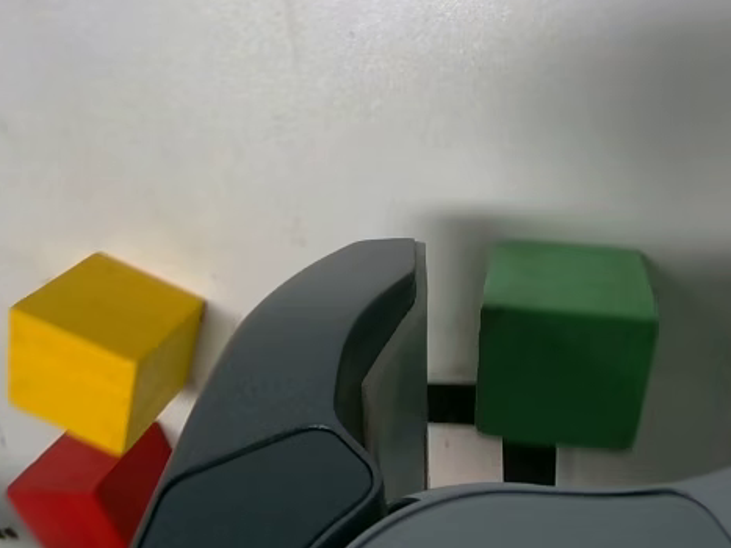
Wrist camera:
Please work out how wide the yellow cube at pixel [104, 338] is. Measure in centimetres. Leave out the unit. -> 5.4
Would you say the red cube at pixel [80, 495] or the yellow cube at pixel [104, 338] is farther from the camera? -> red cube
